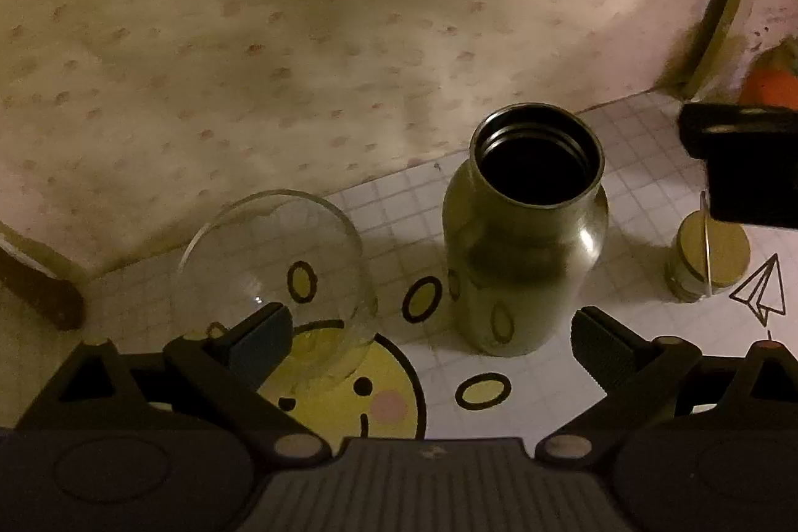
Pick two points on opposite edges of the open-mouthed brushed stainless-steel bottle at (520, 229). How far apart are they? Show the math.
Physical size ≈ 7.0 cm
Edge pixels: (444, 234), (607, 224)
Apparent size = √((607 − 444)² + (234 − 224)²) = 163 px
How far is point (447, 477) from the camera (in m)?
0.06
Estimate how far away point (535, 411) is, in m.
0.25
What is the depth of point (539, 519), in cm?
4.6
